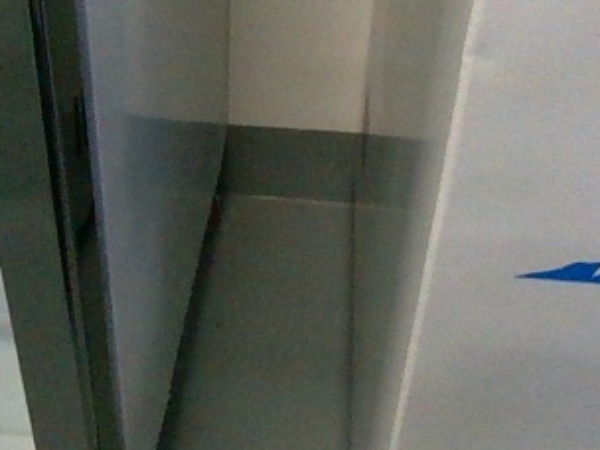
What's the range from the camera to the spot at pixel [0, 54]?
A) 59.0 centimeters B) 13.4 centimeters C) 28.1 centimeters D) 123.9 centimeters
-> C
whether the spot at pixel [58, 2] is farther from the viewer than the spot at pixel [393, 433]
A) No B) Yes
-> A
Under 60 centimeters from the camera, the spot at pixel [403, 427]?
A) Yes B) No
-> A
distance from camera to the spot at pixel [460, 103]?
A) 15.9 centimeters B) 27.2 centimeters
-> B
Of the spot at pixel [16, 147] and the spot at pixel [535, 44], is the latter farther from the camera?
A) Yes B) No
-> B
